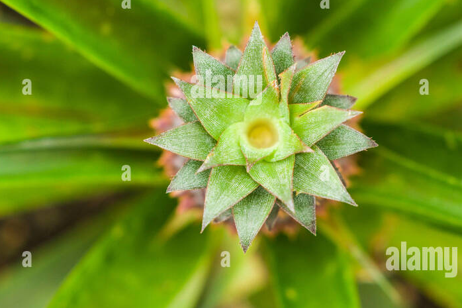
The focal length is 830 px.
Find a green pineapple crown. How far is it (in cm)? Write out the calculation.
Position in the image: (261, 135)
Edges: (196, 48), (315, 232)
Size in pixels = √((315 − 196)² + (232 − 48)²) = 219 px
Actual size ≈ 7.9 cm
Distance from the camera = focal length × actual size ÷ size in pixels = 830 × 7.9 ÷ 219 = 29.9 cm
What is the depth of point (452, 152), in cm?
35.1
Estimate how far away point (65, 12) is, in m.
0.335
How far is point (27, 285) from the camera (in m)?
0.504
